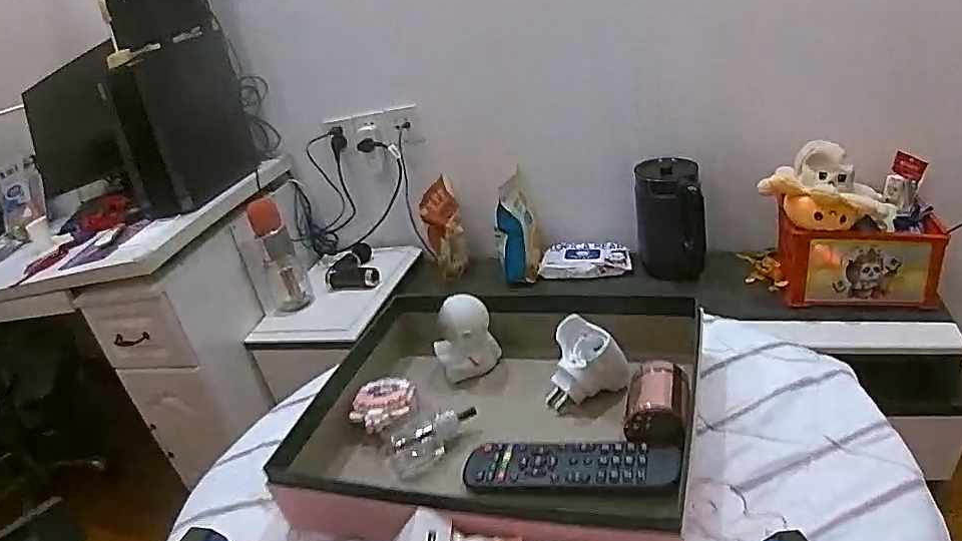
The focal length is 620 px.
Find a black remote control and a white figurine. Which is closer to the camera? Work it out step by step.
Black remote control: pixel (573, 467), depth: about 41.4 cm
White figurine: pixel (465, 337), depth: about 52.0 cm
Depths: 41.4 < 52.0
Closer: black remote control
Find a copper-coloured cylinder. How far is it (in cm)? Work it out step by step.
Pixel: (658, 402)
Opposite edges: (627, 399), (689, 407)
Apparent span = sqrt((689 - 627)^2 + (407 - 399)^2) = 63 px
True span: about 4.3 cm
Distance from the camera = focal length * true span / apparent span = 620 * 4.3 / 63 = 42.3 cm
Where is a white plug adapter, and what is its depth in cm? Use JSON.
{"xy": [578, 352], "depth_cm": 48.9}
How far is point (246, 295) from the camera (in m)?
1.319
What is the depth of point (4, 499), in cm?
155.5
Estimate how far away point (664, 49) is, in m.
1.092
